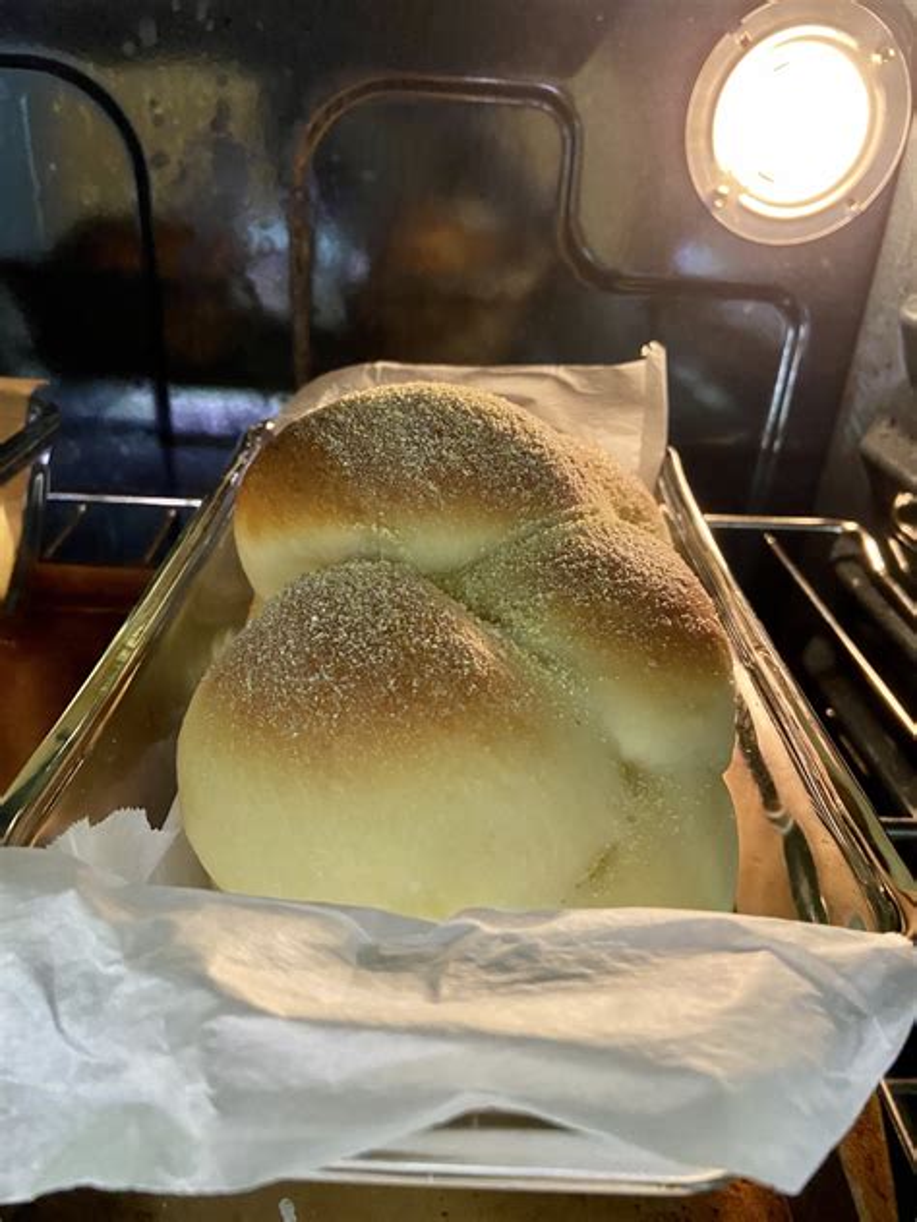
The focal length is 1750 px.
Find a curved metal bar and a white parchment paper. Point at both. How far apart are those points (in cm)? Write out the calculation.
Curved metal bar: pixel (565, 231), depth ≈ 55.1 cm
White parchment paper: pixel (544, 395), depth ≈ 55.8 cm
Difference across the image ≈ 5.2 cm
Depth difference = 55.8 − 55.1 = 0.7 cm
Total distance = √(difference across the image² + depth difference²) = √(5.2² + 0.7²) = 5.2 cm
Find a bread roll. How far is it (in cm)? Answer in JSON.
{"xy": [461, 677], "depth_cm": 37.8}
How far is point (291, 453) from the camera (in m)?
0.451
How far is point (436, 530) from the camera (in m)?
0.427
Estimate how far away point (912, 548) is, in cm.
51.5
